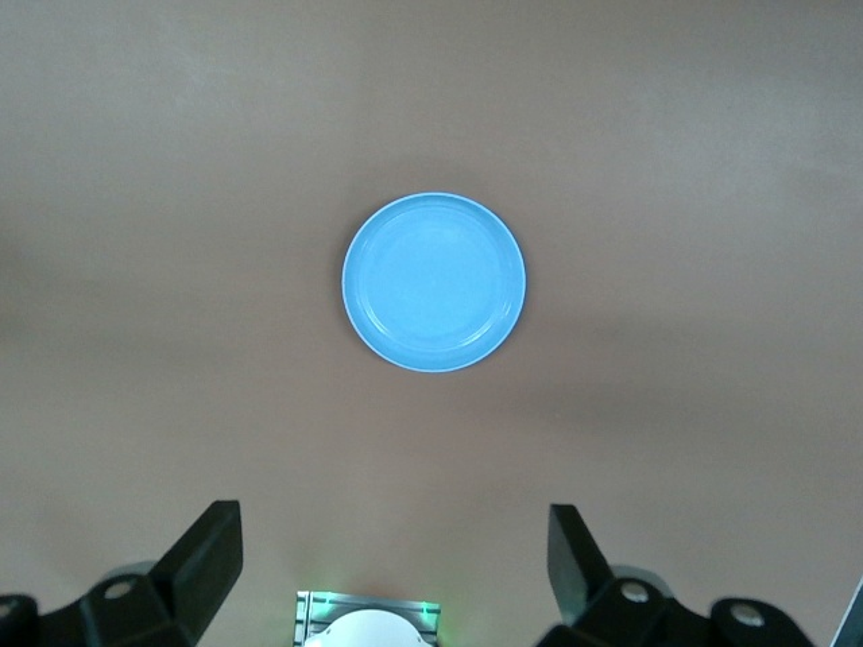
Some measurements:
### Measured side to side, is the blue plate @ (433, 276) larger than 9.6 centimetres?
yep

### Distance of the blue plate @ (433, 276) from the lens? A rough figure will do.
roughly 58 centimetres

